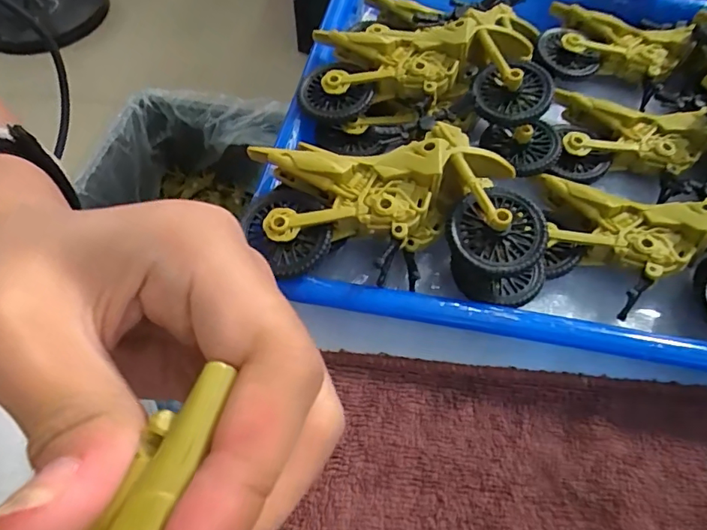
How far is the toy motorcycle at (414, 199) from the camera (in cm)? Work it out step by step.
Edge pixels: (253, 211), (539, 207)
True size ~ 11.6 cm
Size in the image = sqrt((539 - 253)**2 + (211 - 207)**2) = 286 px
Focal length ~ 510 px
Distance = focal length * true size / size in the image = 510 * 11.6 / 286 = 20.7 cm
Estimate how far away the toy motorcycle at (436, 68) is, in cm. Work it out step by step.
Edge pixels: (319, 82), (531, 59)
True size ~ 10.5 cm
Size in the image = sqrt((531 - 319)**2 + (82 - 59)**2) = 213 px
Distance = focal length * true size / size in the image = 510 * 10.5 / 213 = 25.1 cm
